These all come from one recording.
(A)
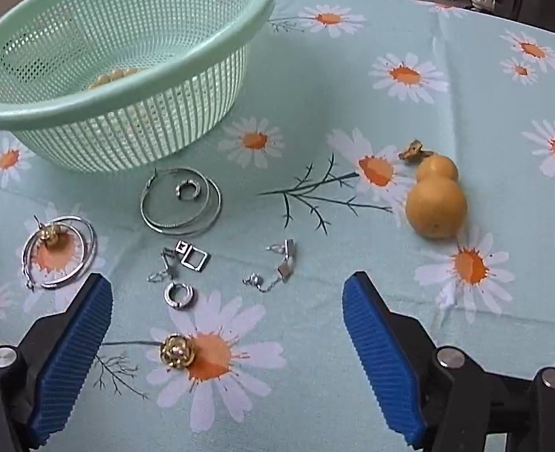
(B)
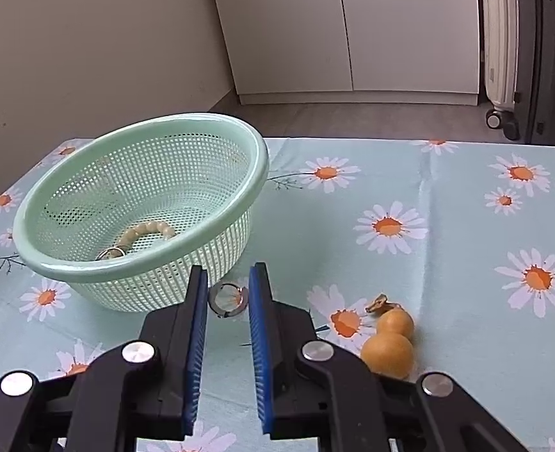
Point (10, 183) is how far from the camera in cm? 73.2 cm
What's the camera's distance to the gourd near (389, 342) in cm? 20.4 cm
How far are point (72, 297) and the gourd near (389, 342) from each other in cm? 25.5 cm
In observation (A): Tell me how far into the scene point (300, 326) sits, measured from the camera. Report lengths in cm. 17.1 cm
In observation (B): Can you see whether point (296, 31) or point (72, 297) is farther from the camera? point (296, 31)
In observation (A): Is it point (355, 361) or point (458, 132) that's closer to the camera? point (355, 361)
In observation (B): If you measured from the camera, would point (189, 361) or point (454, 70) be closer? point (189, 361)
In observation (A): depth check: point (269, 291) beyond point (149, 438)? yes
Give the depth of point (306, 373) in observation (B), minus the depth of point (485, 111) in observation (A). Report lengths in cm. -16.7 cm
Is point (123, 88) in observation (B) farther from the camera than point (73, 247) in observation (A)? yes
